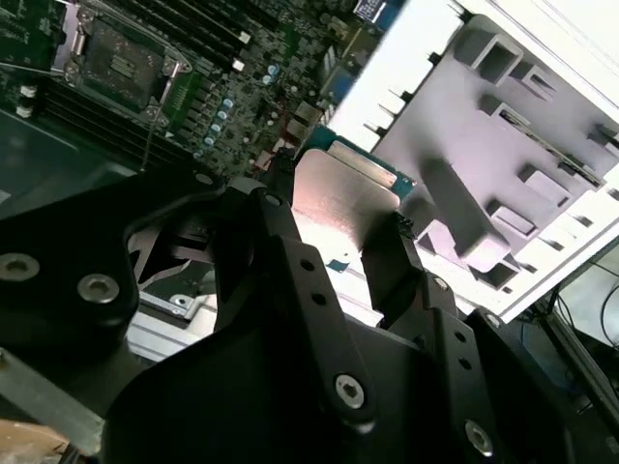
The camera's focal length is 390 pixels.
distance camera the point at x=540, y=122 36cm
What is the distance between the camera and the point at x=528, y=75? 32cm
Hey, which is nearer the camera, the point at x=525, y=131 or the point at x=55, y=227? The point at x=55, y=227
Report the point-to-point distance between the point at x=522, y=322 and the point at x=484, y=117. 159cm
